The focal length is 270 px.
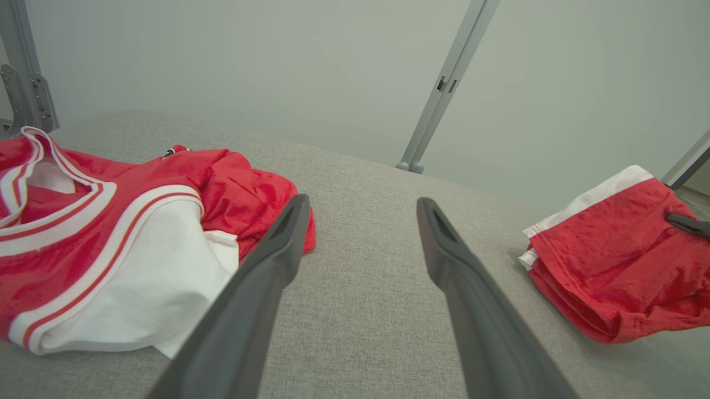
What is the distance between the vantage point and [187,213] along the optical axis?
0.571 feet

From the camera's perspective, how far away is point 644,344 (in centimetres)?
28.5

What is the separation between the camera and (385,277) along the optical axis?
0.253 m

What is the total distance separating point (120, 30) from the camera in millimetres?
556

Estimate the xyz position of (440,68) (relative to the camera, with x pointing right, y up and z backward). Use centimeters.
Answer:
(21.0, 29.1, -63.9)

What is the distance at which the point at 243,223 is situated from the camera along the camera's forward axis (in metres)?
0.212

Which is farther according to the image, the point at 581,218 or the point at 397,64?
the point at 397,64

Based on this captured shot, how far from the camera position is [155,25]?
1.826 ft

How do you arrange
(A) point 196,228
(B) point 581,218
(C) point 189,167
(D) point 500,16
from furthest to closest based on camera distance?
(D) point 500,16 > (B) point 581,218 > (C) point 189,167 > (A) point 196,228

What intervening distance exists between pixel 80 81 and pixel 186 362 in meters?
0.875

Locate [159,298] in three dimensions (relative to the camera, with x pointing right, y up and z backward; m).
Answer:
(-0.104, -0.058, -0.143)

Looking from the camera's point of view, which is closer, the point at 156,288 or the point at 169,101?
the point at 156,288

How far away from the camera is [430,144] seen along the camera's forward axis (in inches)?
29.91

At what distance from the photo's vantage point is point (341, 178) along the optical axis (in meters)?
0.371

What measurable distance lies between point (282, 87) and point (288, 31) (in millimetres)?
120

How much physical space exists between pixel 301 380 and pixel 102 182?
24.7 cm

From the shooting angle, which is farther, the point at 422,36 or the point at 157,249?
the point at 422,36

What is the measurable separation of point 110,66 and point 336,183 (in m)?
0.644

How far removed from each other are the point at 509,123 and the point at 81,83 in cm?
108.1

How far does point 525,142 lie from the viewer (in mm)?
769

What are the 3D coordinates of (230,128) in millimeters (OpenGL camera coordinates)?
(-186, 96, -412)

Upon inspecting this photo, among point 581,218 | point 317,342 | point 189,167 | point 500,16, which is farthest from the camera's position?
point 500,16

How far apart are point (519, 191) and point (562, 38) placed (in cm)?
44.3
